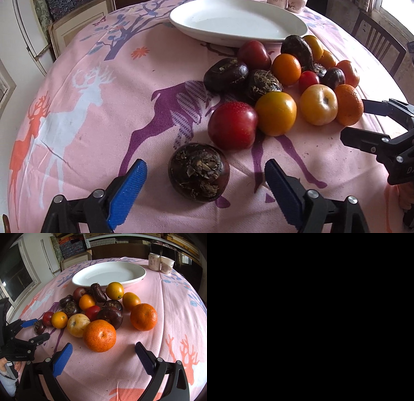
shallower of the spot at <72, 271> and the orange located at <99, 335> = The orange located at <99, 335>
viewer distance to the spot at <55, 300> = 24.4 centimetres
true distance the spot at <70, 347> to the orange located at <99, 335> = 5.0 centimetres
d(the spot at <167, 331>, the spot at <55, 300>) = 33.3 centimetres
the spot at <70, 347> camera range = 10.7 centimetres
